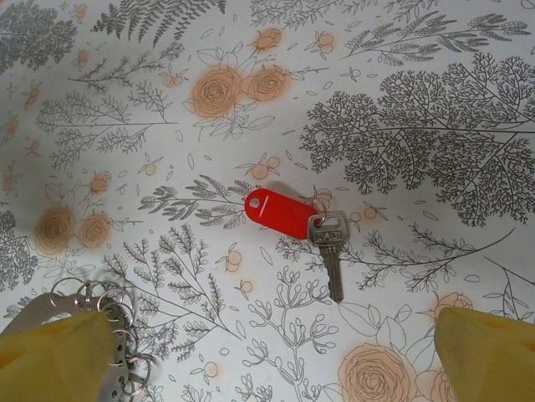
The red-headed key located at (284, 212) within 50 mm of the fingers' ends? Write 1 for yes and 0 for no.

0

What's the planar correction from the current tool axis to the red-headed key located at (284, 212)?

9 mm to the right, 21 mm down

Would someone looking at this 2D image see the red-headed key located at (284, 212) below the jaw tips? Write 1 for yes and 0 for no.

0

